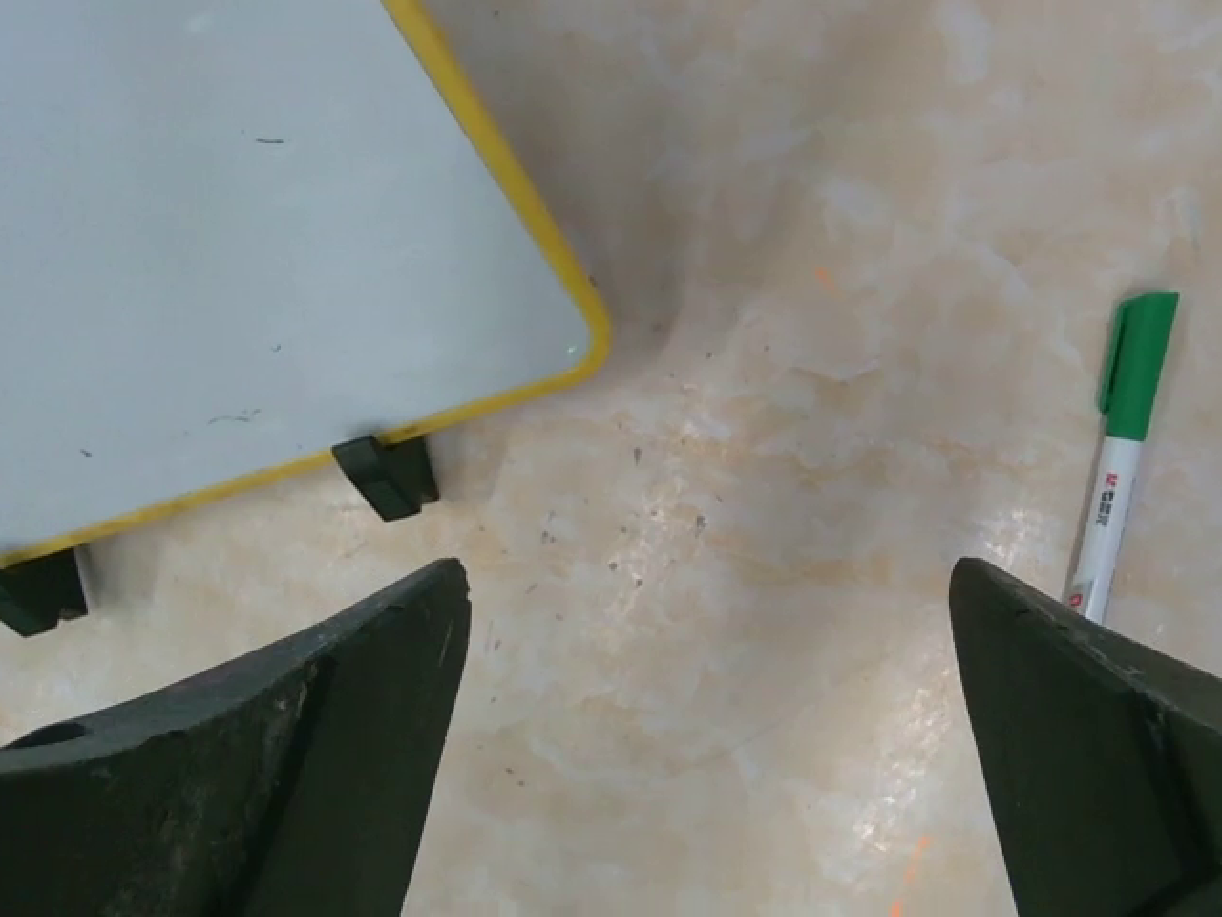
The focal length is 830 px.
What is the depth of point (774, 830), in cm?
26.4
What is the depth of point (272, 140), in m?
0.176
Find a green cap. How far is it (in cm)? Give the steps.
Pixel: (1144, 316)
Opposite edges: (1116, 437), (1149, 293)
Apparent size = √((1149 - 1116)² + (437 - 293)²) = 148 px
Actual size ≈ 4.1 cm
Depth = focal length · actual size / apparent size = 830 · 4.1 / 148 = 23.0 cm
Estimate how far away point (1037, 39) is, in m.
0.239
